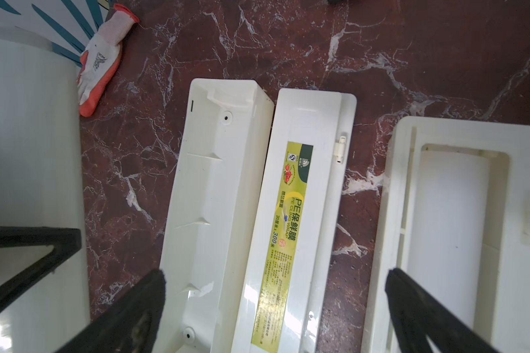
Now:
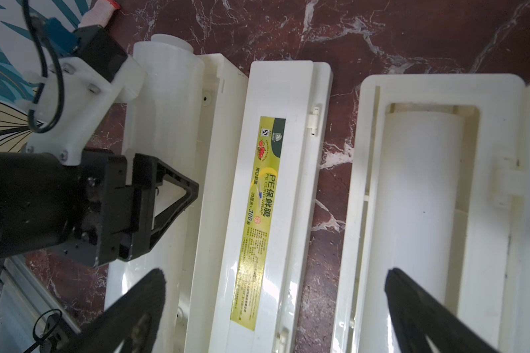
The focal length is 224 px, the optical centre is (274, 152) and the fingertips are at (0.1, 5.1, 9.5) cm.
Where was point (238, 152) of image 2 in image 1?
[264, 174]
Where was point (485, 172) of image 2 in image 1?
[516, 213]
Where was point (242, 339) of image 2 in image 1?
out of view
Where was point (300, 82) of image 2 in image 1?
[328, 111]
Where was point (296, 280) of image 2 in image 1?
[319, 304]
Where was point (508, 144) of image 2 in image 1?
out of view
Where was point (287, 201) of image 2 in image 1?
[313, 226]
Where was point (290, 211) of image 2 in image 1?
[316, 235]
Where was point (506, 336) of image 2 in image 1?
out of view
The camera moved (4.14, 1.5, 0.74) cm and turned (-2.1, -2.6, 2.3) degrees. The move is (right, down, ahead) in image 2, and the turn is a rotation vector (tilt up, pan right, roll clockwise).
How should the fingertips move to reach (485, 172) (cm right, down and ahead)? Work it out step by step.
In image 1: (516, 213)
Lens distortion: small
Corrected for the turn = (516, 213) rotated by (2.1, 2.6, -2.3) degrees = (539, 197)
Disparity in x = 539 - 485 = 54 px
Pixels from centre = 539 - 274 = 265 px
Depth = (focal length × move right - pixels from centre × move ahead) / disparity = (224 × 4.14 - 265 × 0.74) / 54 = (927.36 - 196.1) / 54 = 731.26 / 54 = 13.5 cm
Right of the camera = (x - centre x) × depth / focal length = (485 - 274) × 13.5 / 224 = 12.7 cm
Down from the camera = (y - centre y) × depth / focal length = (172 - 152) × 13.5 / 224 = 1.2 cm
Offset = (right, down, depth) - fingertips = (12.7, 1.2, 13.5) - (0.1, 5.1, 9.5) = (12.6, -3.9, 4.0) cm
Would the fingertips close on that exact spot? no
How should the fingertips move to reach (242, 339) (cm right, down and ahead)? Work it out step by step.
In image 1: out of view, so can't triangulate
Depth by eye ≈ 23.7 cm
Right of the camera ≈ -3.3 cm
Down from the camera ≈ 18.5 cm
Offset = (right, down, depth) - fingertips = (-3.3, 18.5, 23.7) - (0.1, 5.1, 9.5) = (-3.4, 13.4, 14.2) cm
Would the fingertips close on that exact spot? no
